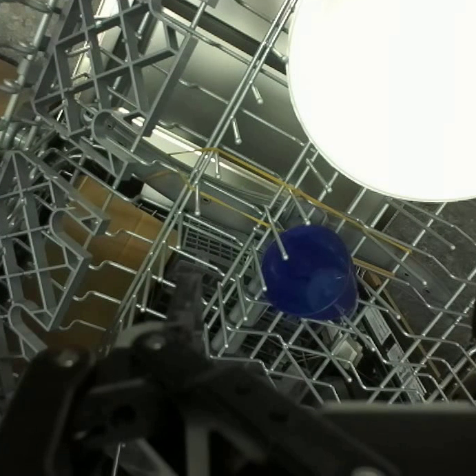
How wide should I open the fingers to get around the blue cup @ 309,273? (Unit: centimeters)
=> 7.5 centimeters
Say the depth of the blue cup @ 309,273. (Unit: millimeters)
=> 411 millimeters
